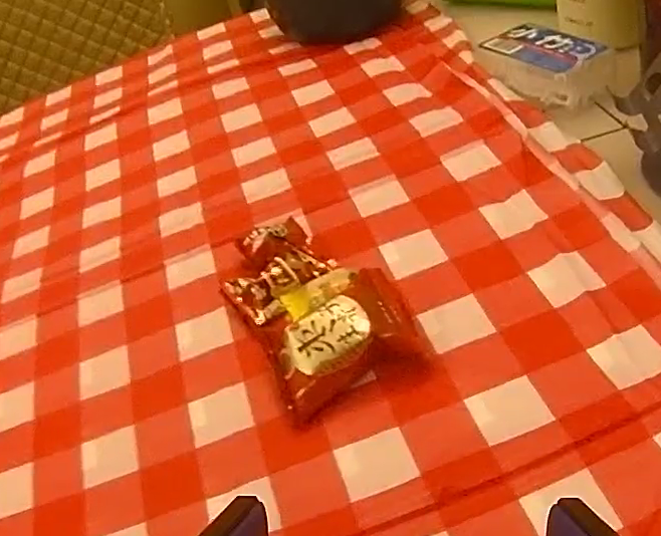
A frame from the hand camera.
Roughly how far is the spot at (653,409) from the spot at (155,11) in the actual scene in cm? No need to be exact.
119 cm
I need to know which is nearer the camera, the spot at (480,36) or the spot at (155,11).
The spot at (480,36)
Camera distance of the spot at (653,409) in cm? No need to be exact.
26 cm
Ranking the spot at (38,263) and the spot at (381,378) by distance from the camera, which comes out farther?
The spot at (38,263)
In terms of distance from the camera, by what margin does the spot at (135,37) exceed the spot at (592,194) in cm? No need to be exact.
89 cm
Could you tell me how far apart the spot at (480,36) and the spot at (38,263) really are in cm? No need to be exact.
37 cm
